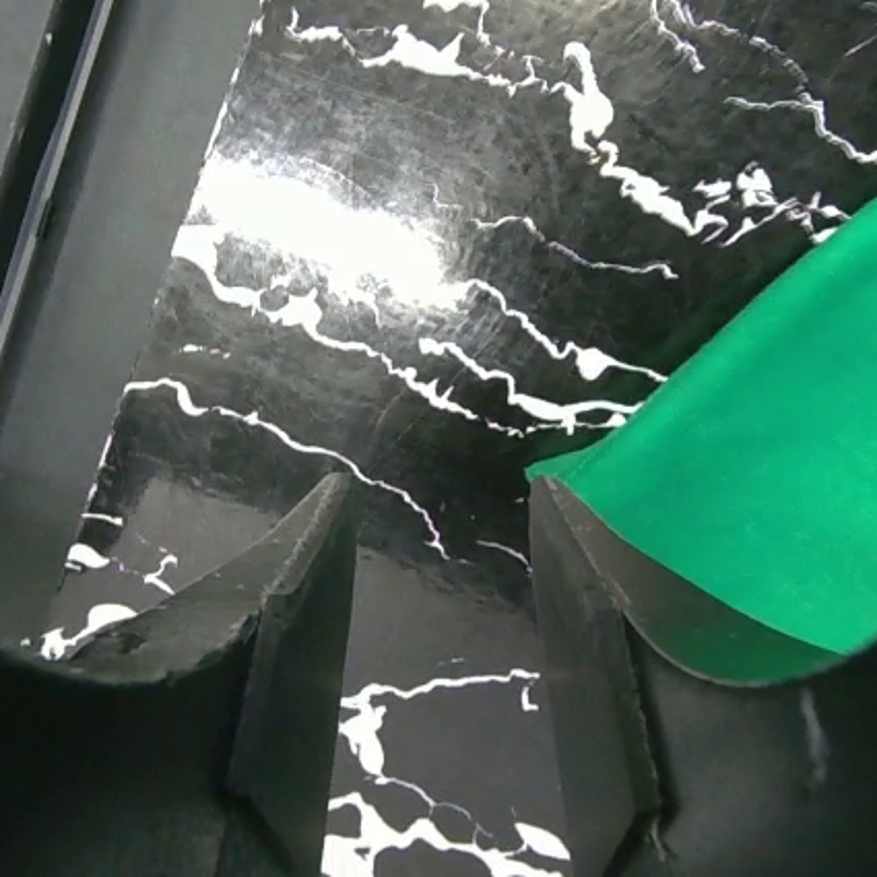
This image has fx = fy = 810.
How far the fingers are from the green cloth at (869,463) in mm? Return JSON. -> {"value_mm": 107}
